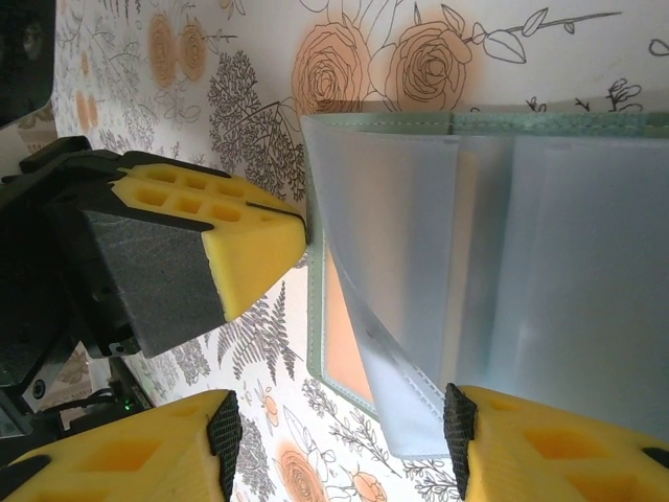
How far am I from the muted-green wallet @ (460,124), measured at the fingertips (millimeters)? Don't use digits.
Seventy-six millimetres

